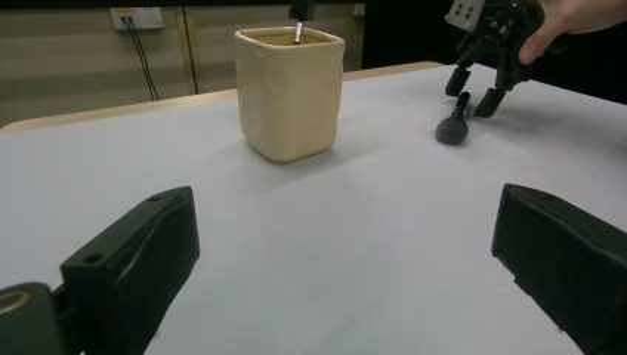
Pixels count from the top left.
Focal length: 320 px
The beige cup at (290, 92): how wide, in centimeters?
approx. 9.5 cm
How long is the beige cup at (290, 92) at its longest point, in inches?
approx. 5.4 in
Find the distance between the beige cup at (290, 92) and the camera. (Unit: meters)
approx. 0.266 m
